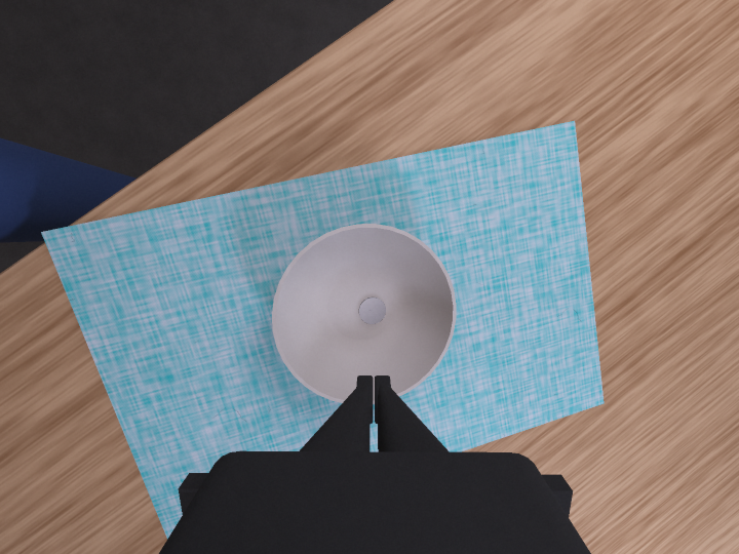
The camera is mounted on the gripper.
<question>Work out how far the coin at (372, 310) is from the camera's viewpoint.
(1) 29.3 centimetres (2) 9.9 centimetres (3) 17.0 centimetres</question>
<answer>1</answer>
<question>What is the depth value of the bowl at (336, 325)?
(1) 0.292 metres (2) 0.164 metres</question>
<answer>1</answer>
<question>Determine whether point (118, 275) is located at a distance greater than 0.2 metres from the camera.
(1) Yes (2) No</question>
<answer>1</answer>
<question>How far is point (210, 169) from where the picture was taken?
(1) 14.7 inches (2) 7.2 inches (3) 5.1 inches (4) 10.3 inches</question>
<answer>4</answer>
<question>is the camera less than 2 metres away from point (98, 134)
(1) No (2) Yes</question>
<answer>2</answer>
